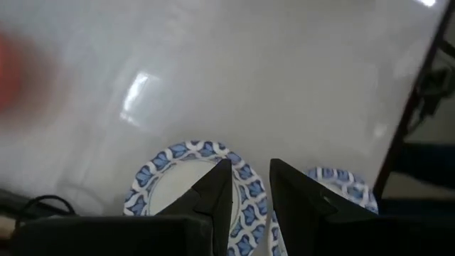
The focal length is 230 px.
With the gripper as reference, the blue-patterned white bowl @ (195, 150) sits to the left.
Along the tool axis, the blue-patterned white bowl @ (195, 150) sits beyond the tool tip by 173 millimetres.
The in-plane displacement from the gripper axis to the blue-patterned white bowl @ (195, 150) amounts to 55 millimetres to the left and 70 millimetres down.
